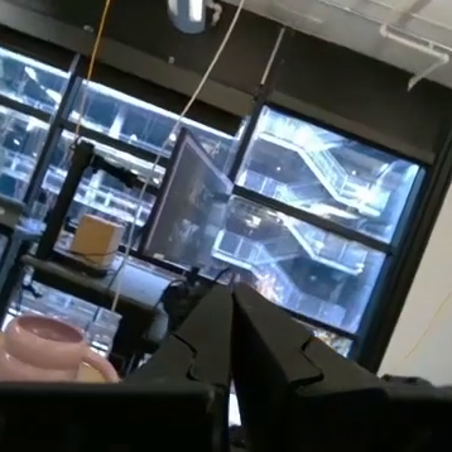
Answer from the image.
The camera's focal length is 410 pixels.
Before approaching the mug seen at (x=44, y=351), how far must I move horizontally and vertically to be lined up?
left: 152 millimetres, down: 185 millimetres
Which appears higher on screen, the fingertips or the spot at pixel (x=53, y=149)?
the spot at pixel (x=53, y=149)
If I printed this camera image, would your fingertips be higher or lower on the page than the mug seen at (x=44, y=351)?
higher
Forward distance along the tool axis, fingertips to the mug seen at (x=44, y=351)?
about 229 millimetres
